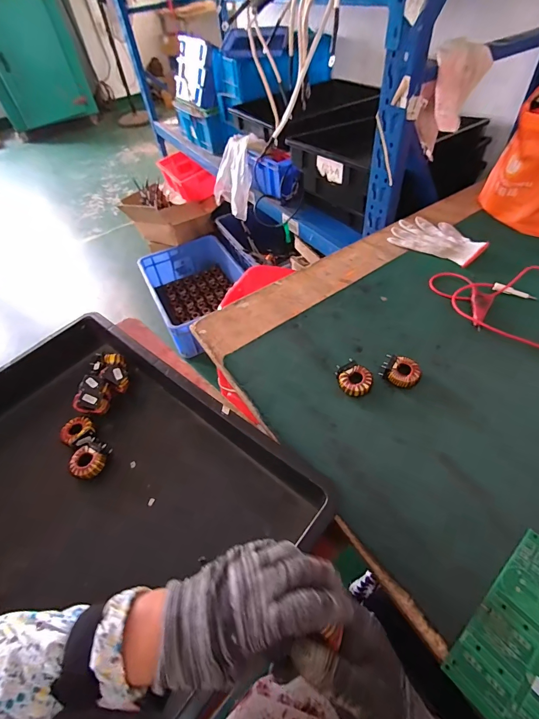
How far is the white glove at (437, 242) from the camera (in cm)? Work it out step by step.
Endpoints: (393, 225), (482, 253)
Actual span ≈ 20.2 cm
Apparent span = sqrt((482 - 393)^2 + (253 - 225)^2) = 93 px
Focal length ≈ 350 px
Distance = focal length * actual span / apparent span = 350 * 20.2 / 93 = 76.0 cm
